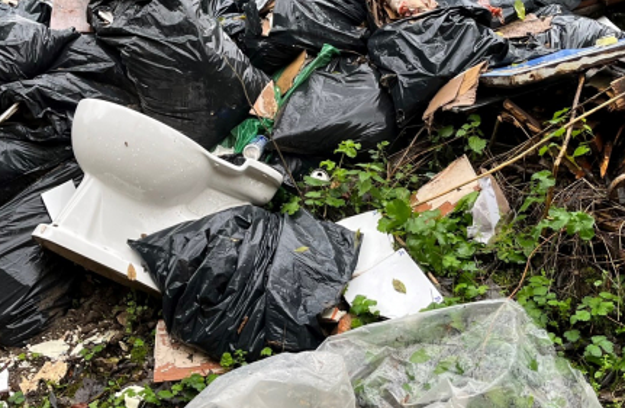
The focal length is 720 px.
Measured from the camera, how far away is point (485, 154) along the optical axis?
2713 millimetres

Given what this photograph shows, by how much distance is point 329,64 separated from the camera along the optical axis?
115 inches

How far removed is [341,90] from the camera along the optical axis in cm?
280

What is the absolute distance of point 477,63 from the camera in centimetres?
271

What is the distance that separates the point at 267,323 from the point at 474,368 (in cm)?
64

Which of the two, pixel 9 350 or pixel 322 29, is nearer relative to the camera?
pixel 9 350

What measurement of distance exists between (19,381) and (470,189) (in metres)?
1.67

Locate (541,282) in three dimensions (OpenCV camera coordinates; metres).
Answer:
(0.71, 0.24, 2.26)

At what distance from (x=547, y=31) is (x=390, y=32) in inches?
26.5

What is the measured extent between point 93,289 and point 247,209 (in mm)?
659

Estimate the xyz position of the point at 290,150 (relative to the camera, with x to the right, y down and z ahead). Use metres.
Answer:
(-0.08, -0.21, 2.79)

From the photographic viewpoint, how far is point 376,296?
7.81ft

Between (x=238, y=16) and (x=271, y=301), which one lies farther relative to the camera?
(x=238, y=16)

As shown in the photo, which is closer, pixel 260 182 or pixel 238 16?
pixel 260 182

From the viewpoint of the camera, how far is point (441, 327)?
7.05 feet

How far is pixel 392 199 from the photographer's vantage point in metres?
2.59

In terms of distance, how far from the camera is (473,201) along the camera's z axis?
2.47 m

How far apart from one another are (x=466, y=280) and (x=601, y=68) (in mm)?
931

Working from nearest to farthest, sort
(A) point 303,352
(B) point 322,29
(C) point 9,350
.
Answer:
(A) point 303,352 < (C) point 9,350 < (B) point 322,29

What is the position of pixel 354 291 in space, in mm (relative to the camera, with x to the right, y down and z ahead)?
(139, 287, 2410)

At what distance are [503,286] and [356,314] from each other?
49 cm

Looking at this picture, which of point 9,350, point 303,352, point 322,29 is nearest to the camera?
point 303,352

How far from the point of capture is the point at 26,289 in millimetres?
2486
